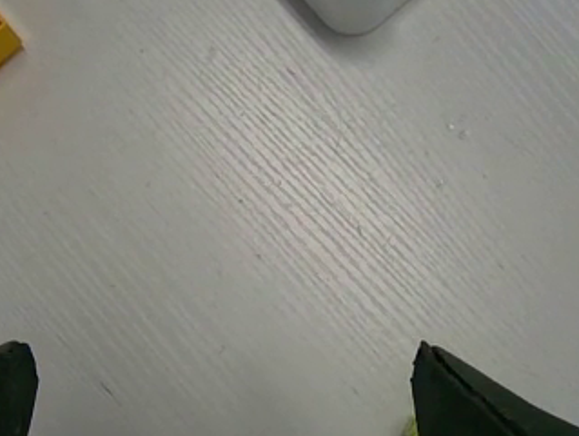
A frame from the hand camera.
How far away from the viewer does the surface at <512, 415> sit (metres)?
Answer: The depth is 0.105 m.
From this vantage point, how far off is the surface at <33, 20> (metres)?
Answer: Around 0.298 m.
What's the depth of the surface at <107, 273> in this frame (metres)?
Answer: That's 0.284 m.
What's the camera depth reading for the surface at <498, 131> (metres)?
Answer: Close to 0.300 m.
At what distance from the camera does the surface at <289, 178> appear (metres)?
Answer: Close to 0.293 m.
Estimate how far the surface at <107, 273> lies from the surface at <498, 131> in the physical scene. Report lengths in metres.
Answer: Close to 0.169 m.
